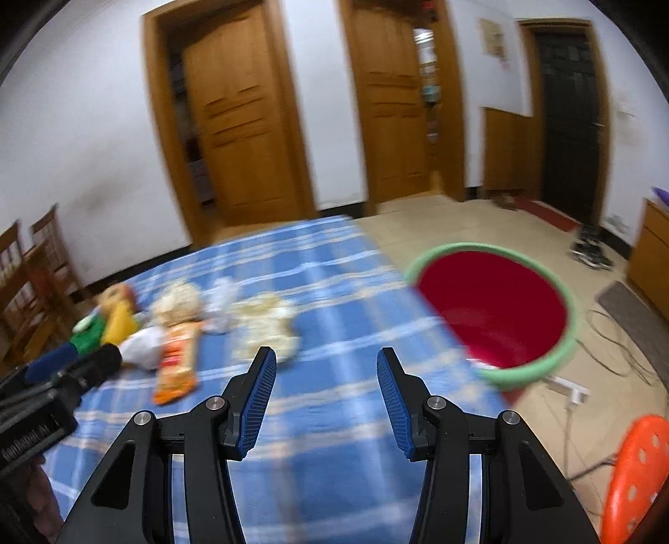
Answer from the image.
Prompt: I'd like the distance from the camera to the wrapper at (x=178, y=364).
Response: The camera is 8.3 inches from the wrapper at (x=178, y=364).

